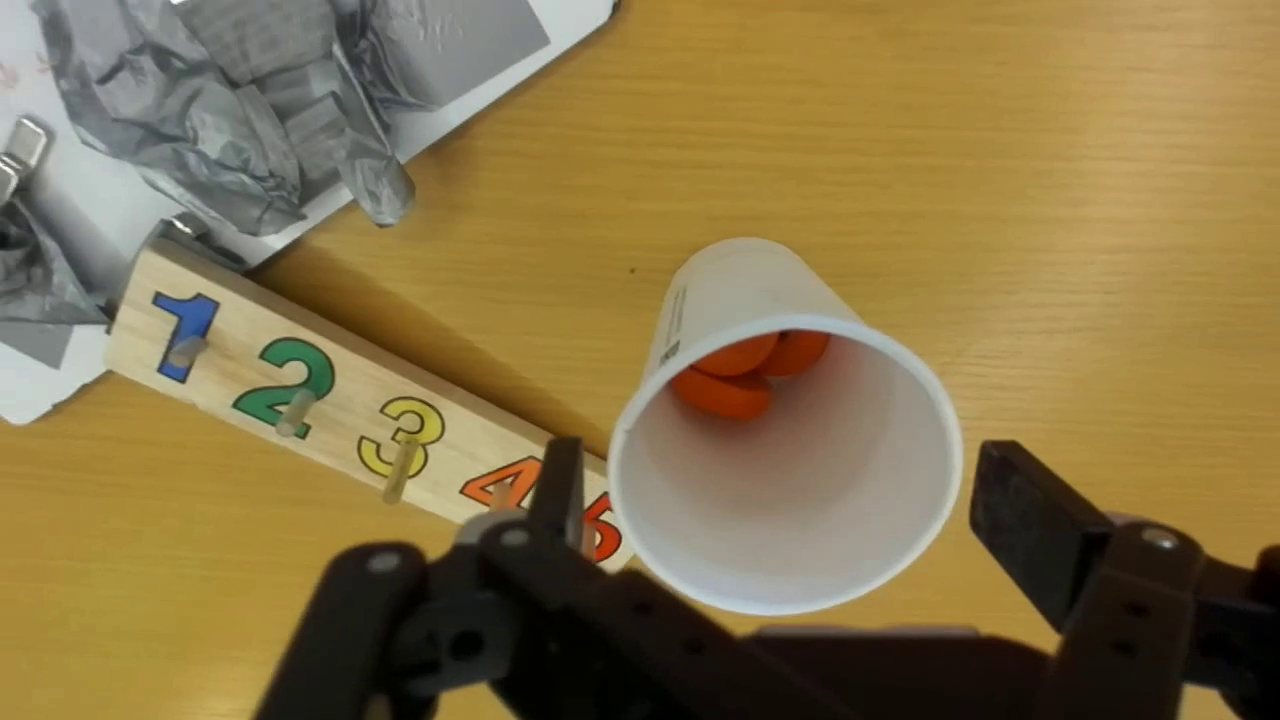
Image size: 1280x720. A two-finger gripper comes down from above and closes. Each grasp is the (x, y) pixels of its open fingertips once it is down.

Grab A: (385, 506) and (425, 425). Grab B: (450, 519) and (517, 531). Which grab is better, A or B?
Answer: A

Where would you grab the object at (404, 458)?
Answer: [[364, 455], [440, 474]]

